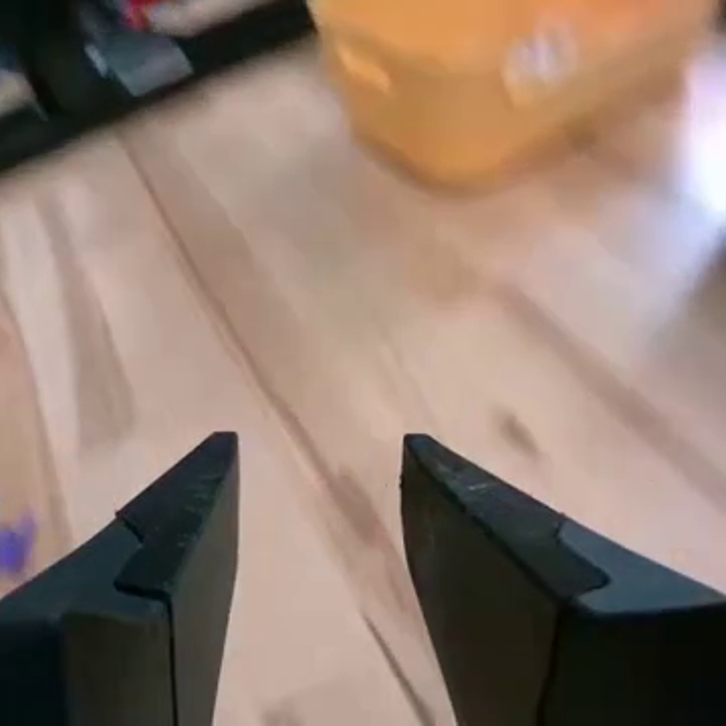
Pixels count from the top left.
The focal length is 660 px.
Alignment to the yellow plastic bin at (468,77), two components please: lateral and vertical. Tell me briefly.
7.9 centimeters to the right and 7.1 centimeters up, roughly.

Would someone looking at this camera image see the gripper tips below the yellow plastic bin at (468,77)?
Yes.

